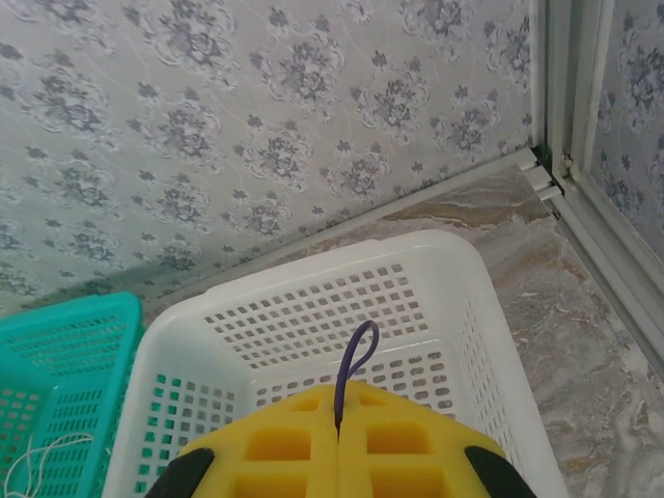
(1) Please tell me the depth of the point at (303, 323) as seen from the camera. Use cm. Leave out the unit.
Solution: 32
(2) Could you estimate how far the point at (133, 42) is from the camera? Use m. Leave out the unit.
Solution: 0.28
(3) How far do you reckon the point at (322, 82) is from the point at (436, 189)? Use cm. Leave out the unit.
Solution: 17
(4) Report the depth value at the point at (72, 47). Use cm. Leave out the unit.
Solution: 28
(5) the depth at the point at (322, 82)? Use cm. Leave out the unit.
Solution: 33
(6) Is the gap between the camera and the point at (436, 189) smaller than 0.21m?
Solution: nope
